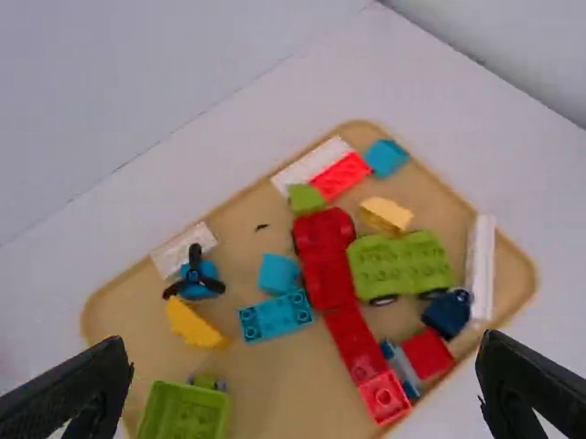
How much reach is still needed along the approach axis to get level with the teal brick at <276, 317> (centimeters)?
about 18.1 centimeters
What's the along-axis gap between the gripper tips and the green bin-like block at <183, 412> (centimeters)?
about 12.4 centimeters
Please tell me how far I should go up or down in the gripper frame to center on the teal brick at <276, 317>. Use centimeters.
14.5 centimeters down
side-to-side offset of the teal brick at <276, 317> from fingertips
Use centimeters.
2.3 centimeters left
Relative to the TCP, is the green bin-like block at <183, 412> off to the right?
no
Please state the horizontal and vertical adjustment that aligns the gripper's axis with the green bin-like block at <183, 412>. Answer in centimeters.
9.7 centimeters left, 19.6 centimeters down
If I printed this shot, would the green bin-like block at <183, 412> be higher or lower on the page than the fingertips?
lower
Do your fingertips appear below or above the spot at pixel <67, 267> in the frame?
below
